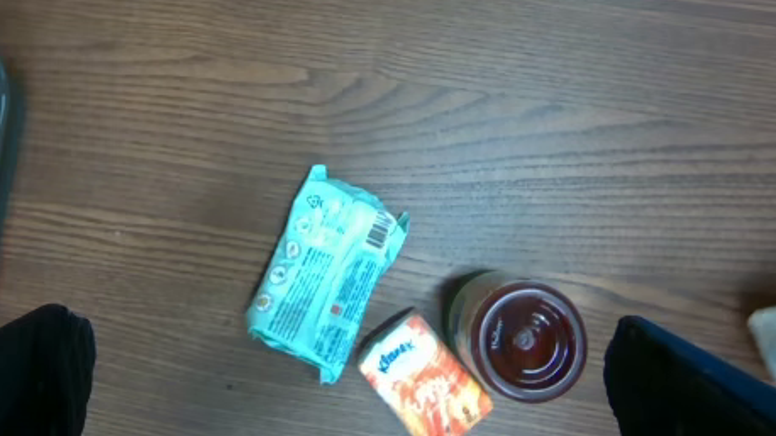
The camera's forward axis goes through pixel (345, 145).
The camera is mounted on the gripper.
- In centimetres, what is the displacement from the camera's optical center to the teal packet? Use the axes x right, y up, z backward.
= (-0.3, -6.5, -36.5)
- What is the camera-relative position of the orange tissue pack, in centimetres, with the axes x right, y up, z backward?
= (5.9, -15.9, -34.4)
